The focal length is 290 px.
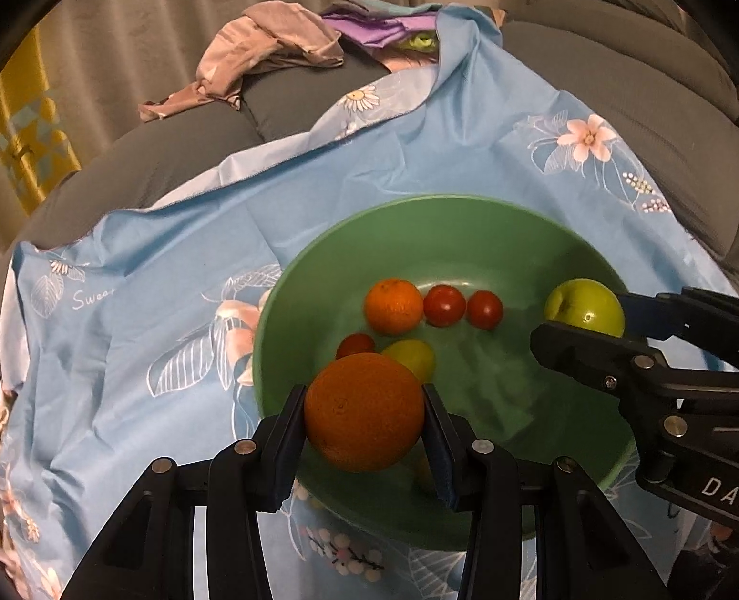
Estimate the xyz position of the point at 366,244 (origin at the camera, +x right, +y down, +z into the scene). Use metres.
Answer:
(-0.002, -0.039, 0.200)

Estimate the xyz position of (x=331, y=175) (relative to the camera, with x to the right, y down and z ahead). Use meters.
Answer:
(-0.053, -0.176, 0.387)

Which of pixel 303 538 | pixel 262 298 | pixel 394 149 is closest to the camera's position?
pixel 303 538

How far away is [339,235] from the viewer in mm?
187

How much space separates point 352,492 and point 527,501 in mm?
71

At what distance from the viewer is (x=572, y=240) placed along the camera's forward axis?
0.503 ft

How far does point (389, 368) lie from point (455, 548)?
6.9 cm

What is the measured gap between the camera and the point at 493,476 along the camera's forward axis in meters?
0.06

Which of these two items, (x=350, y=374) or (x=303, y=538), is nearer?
(x=350, y=374)

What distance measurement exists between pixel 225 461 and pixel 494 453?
0.07 metres

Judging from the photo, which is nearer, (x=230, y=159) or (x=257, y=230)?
(x=257, y=230)

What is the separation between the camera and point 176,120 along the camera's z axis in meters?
0.34

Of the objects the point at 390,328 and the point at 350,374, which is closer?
the point at 350,374

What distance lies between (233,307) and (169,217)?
28.3cm

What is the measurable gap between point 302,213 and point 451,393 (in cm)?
26.3

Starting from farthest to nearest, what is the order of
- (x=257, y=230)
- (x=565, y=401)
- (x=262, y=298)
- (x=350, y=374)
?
1. (x=257, y=230)
2. (x=262, y=298)
3. (x=565, y=401)
4. (x=350, y=374)

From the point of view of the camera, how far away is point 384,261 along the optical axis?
21.3 cm

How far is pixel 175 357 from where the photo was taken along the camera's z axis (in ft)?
0.63

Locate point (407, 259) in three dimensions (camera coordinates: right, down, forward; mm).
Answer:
(29, -31, 217)

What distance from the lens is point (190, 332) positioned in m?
0.24

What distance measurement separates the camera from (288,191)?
38.4 cm

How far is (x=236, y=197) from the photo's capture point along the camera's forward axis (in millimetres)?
412

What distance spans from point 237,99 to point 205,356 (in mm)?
429
